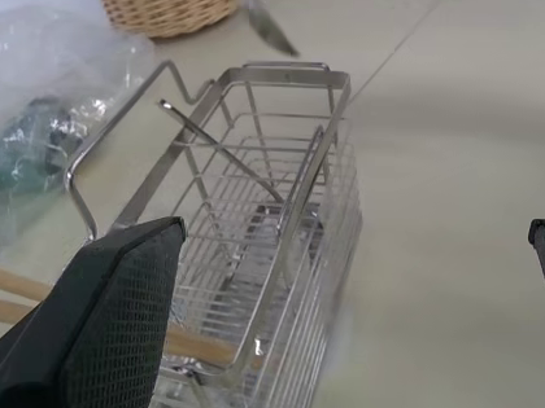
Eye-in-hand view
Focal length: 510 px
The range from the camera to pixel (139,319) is 0.080 m.
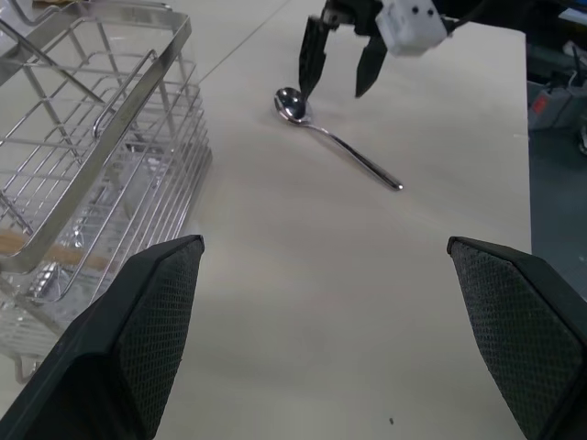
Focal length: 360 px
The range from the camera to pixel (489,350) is 0.083 m.
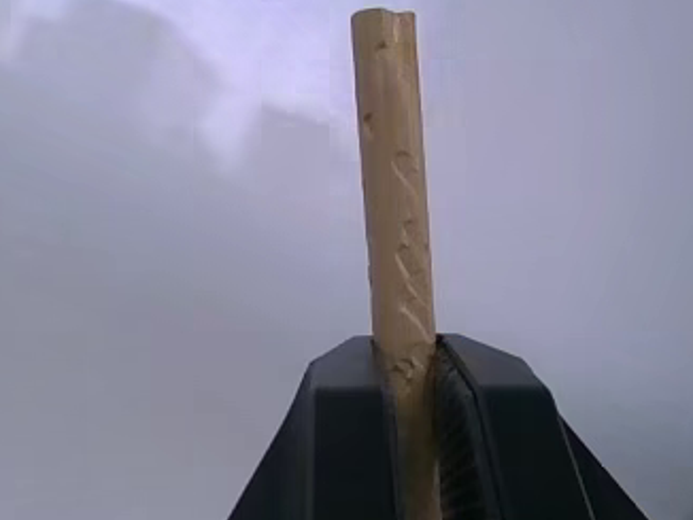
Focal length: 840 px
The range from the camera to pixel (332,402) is 0.077 m.
